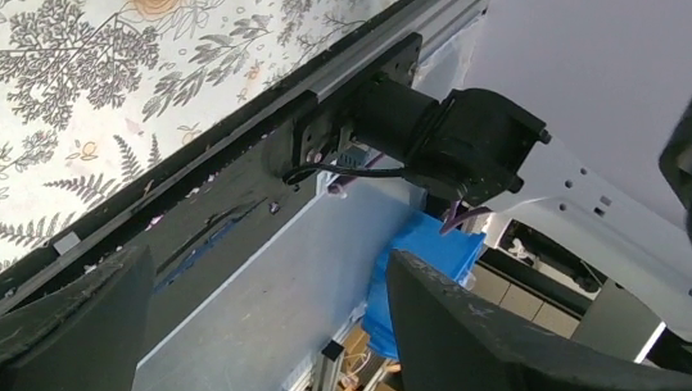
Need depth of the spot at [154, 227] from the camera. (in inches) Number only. 13.3
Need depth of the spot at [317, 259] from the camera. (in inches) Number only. 24.8
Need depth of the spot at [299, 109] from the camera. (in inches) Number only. 16.7
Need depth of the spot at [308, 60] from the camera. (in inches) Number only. 16.2
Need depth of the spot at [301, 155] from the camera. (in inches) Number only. 17.8
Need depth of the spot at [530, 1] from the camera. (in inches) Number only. 27.8
